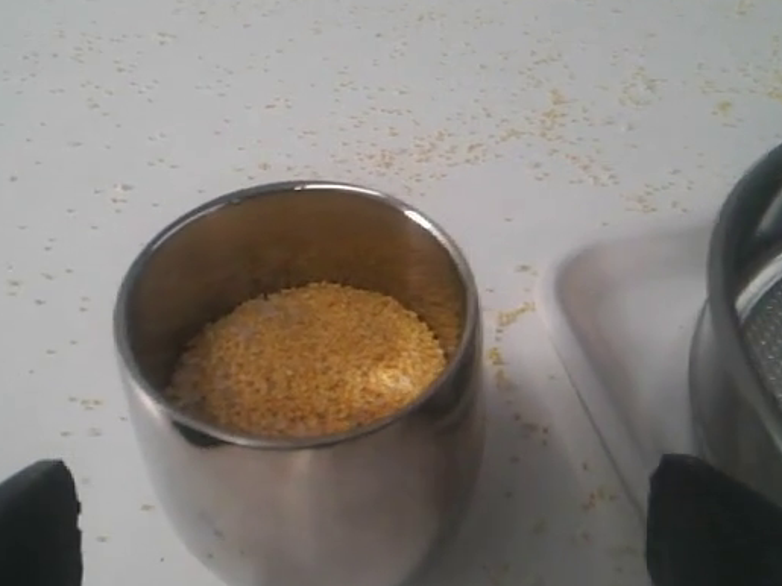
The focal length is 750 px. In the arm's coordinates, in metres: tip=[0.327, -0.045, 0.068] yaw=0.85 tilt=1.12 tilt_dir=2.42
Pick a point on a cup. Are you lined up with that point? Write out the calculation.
Cup: at (305, 522)
Where the gripper would land if lowered vertically: (361, 581)
Offset right in the image: about -0.010 m
Offset up in the image: about 0.003 m
Image right, in the arm's axes = (cos(yaw), sin(yaw)) = (cos(0.85), sin(0.85)) = (0.660, 0.751)
Image up, in the arm's axes = (-sin(yaw), cos(yaw)) = (-0.751, 0.660)
Move = offset right * image right + offset up * image up = -0.010 * (0.660, 0.751) + 0.003 * (-0.751, 0.660) = (-0.009, -0.006) m
Target = tip + move = (0.327, -0.045) + (-0.009, -0.006) = (0.318, -0.051) m
Distance to move = sqrt((-0.009)^2 + (-0.006)^2) = 0.011 m
Lined up (within 0.02 m)? 0.011 < 0.02, so yes
